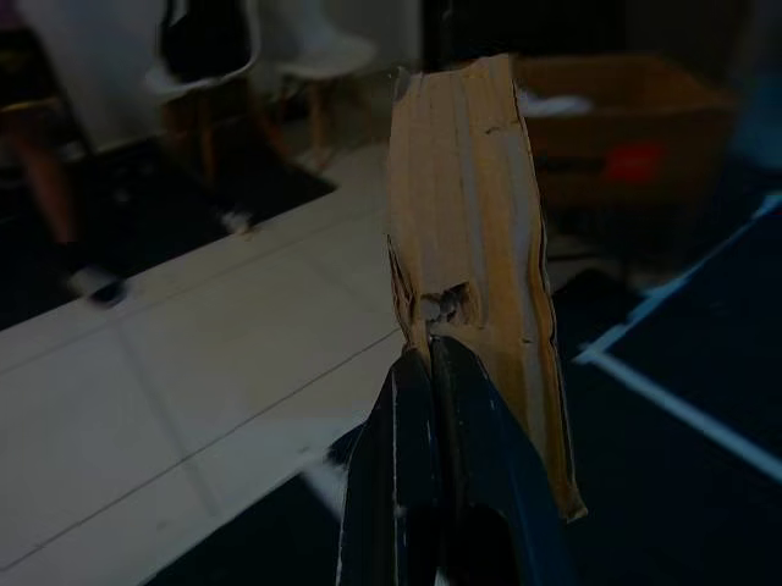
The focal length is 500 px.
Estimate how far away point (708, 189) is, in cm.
89.2
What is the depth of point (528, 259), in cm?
12.3
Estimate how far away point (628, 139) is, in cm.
83.4
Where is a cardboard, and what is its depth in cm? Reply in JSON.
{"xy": [466, 222], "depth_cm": 12.9}
